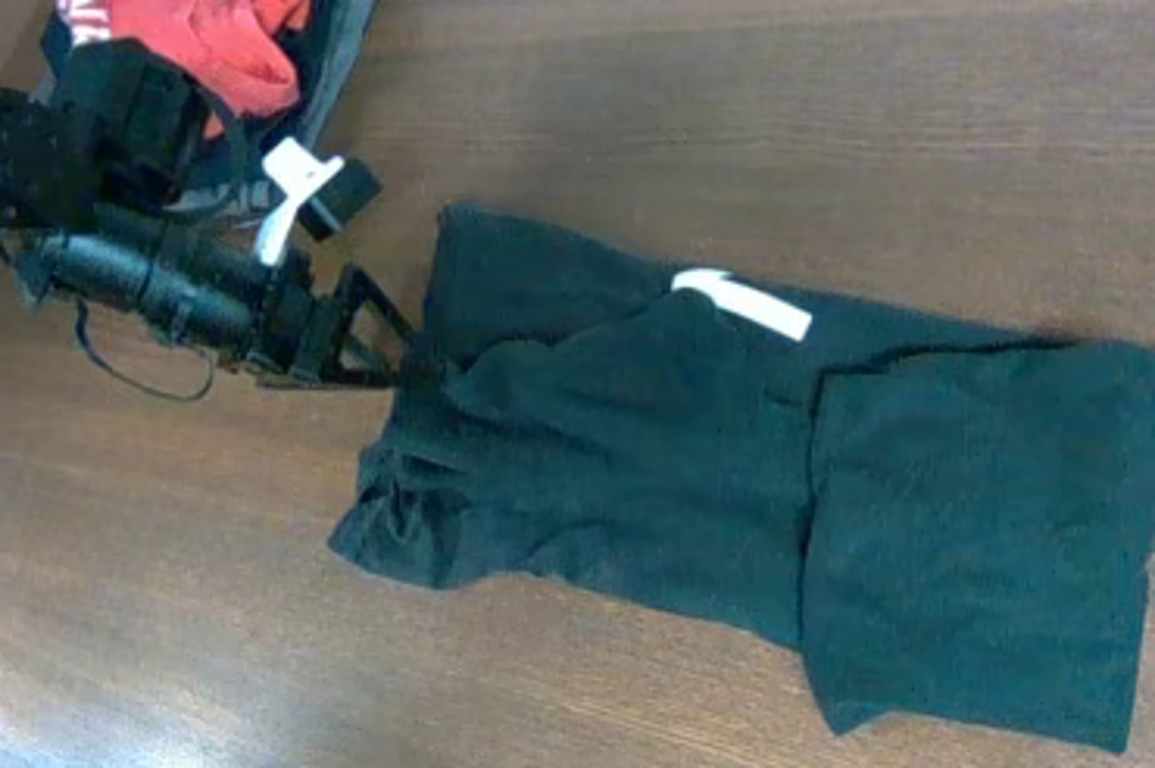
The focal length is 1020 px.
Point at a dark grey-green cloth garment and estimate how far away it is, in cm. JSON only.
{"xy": [869, 494], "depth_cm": 46.8}
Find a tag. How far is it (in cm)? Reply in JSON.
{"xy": [732, 295], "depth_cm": 55.1}
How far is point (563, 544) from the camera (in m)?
0.54
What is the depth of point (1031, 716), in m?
0.41
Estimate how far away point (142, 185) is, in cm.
51.8
